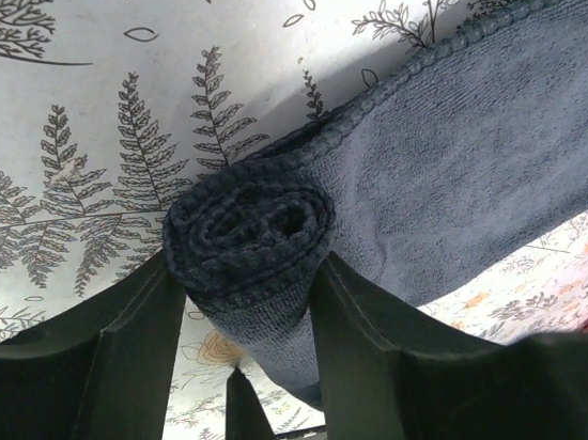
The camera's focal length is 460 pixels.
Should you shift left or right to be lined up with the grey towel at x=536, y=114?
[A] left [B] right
[B] right
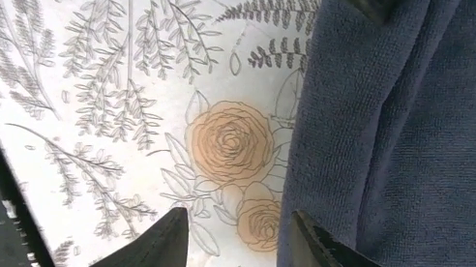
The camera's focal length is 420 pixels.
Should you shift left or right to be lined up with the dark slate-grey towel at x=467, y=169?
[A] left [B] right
[B] right
